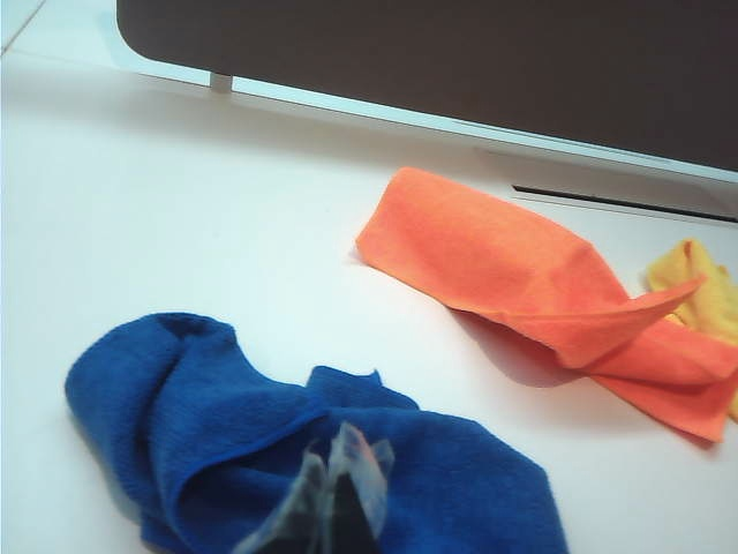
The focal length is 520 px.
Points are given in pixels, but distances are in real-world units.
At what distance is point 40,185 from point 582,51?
1.931 ft

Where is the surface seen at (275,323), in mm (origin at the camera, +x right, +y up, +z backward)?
(-65, -29, -330)

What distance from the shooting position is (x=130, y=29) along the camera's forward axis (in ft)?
1.672

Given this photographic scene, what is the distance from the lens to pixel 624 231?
23.26 inches

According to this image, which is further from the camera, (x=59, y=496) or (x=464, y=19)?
(x=464, y=19)

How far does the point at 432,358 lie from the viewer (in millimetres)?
347

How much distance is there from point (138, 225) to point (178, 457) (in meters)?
0.218

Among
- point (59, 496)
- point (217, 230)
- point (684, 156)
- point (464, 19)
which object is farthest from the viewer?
point (684, 156)

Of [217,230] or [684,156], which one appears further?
[684,156]

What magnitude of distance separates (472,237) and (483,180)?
235 mm

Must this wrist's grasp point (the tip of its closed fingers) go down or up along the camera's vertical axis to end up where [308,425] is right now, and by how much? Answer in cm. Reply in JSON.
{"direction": "down", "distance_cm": 2.7}

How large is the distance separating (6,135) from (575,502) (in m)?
0.470

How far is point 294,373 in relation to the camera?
0.998 feet

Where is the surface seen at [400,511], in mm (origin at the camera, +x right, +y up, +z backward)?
(10, -105, -235)

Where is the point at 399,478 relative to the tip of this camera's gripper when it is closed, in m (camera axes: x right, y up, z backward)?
(0.019, -0.055, -0.150)

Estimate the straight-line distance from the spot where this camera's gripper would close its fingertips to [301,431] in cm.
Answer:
14.0

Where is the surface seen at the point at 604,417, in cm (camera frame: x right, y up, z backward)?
(15.0, -9.2, -35.0)

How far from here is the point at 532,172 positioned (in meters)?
0.650

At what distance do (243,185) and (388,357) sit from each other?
0.679 feet

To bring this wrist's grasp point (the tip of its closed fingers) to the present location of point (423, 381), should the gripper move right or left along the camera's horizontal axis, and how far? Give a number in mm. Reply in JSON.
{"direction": "right", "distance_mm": 38}

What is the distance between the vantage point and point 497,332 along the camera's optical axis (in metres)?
0.387

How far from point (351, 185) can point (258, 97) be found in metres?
0.183

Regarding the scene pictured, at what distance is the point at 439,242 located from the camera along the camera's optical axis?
39.0cm

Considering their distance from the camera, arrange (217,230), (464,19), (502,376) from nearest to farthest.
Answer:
1. (502,376)
2. (217,230)
3. (464,19)

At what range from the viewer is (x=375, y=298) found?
37.8 cm

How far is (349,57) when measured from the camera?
0.575m

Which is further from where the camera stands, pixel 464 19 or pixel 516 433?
pixel 464 19
